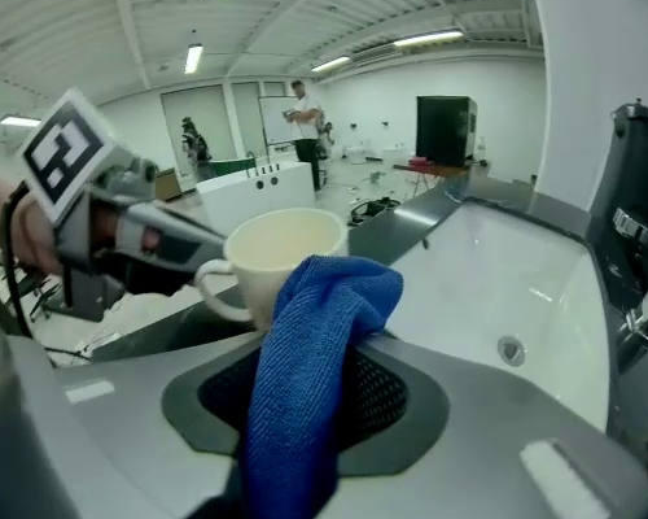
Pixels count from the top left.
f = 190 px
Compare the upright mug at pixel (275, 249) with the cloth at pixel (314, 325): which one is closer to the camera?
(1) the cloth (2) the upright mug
(1) the cloth
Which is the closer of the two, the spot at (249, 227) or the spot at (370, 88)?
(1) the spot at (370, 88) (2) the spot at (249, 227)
(2) the spot at (249, 227)
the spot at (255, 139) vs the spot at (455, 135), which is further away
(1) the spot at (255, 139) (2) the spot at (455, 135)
(1) the spot at (255, 139)
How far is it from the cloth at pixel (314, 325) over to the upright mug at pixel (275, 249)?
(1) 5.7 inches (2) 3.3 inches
(2) 3.3 inches
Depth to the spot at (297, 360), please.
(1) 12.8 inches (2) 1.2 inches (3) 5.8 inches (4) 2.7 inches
(4) 2.7 inches
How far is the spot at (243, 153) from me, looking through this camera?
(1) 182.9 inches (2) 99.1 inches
(1) 182.9 inches
